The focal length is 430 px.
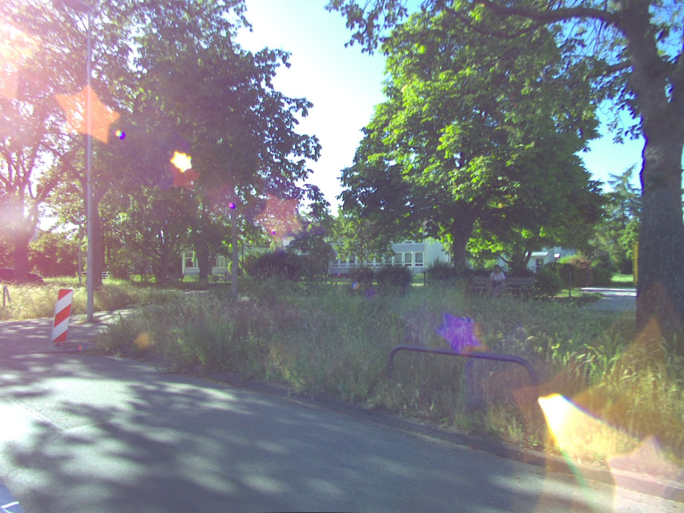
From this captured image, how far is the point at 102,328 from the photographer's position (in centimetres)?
982

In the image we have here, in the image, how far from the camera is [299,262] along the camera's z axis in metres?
20.5

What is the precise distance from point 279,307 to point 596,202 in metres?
13.7

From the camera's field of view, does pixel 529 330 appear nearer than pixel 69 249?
Yes

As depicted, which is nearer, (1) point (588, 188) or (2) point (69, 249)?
(1) point (588, 188)

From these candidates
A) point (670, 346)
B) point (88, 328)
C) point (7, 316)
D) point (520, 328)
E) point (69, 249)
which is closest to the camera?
point (670, 346)

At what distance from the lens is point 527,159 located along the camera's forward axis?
1274cm

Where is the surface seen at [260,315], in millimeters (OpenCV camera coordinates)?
(-1581, 1115, 8214)

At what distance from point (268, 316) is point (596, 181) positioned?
14.2 m

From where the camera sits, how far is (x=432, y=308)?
7408 millimetres

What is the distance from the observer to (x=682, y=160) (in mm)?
5374

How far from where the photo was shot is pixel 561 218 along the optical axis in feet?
50.2

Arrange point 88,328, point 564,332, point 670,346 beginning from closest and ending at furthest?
point 670,346
point 564,332
point 88,328

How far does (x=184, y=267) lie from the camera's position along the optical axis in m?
65.3

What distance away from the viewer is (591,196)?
16.1 m

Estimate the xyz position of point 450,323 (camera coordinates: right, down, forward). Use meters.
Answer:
(1.71, 1.04, 6.94)

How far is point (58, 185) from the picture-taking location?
2297 cm

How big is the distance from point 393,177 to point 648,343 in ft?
38.1

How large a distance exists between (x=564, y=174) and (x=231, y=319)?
12.7 m

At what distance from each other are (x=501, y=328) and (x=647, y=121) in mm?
3158

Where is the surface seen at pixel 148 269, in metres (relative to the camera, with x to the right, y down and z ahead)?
(-14.55, 0.99, 31.26)

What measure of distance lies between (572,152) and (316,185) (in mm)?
8648

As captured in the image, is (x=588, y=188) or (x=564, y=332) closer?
(x=564, y=332)
